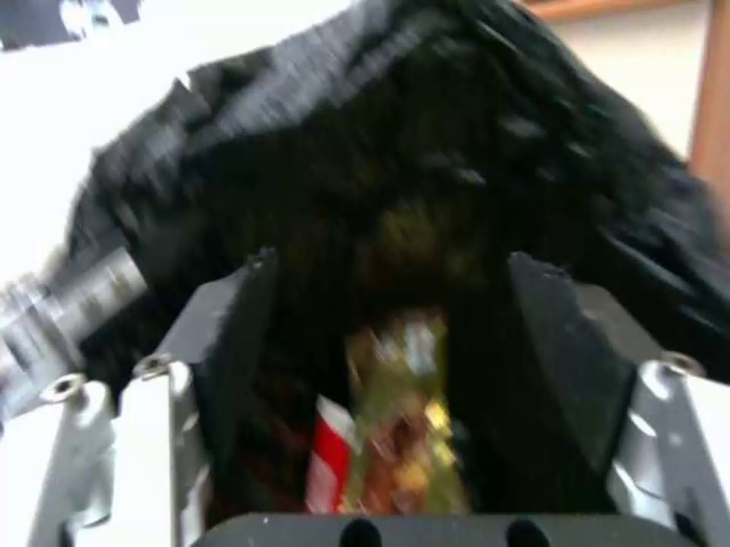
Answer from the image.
Find the distance between the spot at x=41, y=83 and the camera.
=> about 45 cm
For this image, determine the depth of the spot at x=217, y=156.
=> about 16 cm
From the camera's point of view, is the spot at x=138, y=238 or the spot at x=710, y=36 farther away?
=> the spot at x=710, y=36
How far is the spot at x=718, y=53 from where the picture was taken?
=> about 41 cm
How far apart, point to point, are the spot at x=41, y=83 and the spot at x=138, y=238?
=> about 46 cm
What depth does the camera see the spot at x=74, y=289 at?
=> about 14 cm
So how far away from us is the spot at x=204, y=38 in this picture?
=> about 53 cm
